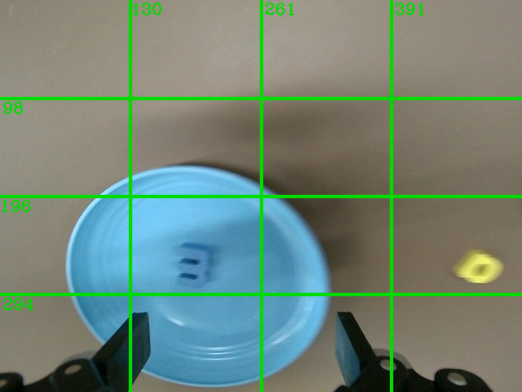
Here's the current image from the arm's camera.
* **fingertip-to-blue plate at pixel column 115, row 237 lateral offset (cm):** left by 10.4
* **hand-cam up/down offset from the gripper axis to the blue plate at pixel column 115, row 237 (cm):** up by 2.6
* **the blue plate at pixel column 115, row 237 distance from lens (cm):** 24.2
